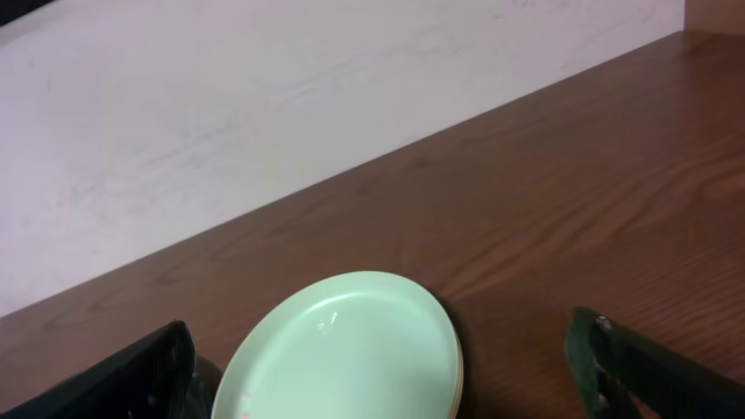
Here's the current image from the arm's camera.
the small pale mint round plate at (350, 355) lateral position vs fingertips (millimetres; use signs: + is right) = -16
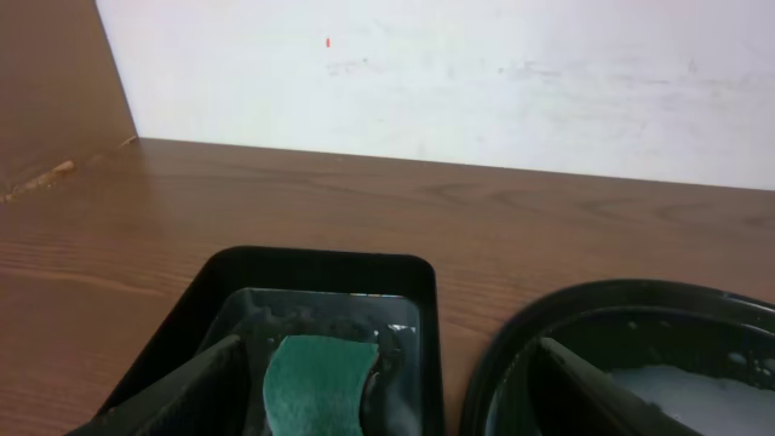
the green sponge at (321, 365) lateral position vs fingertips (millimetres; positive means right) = -44
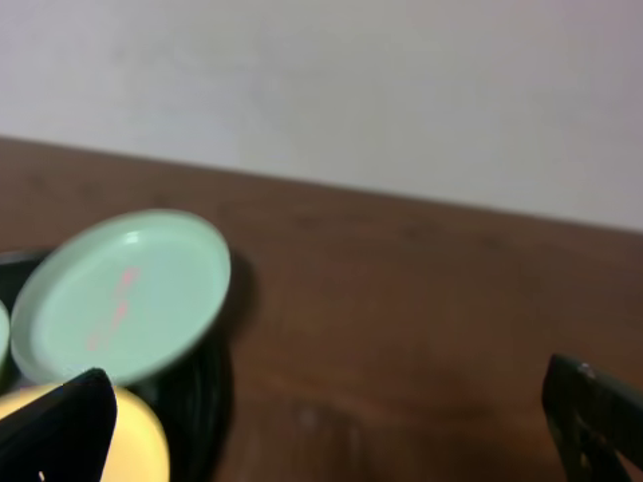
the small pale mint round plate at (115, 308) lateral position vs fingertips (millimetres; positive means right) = -176
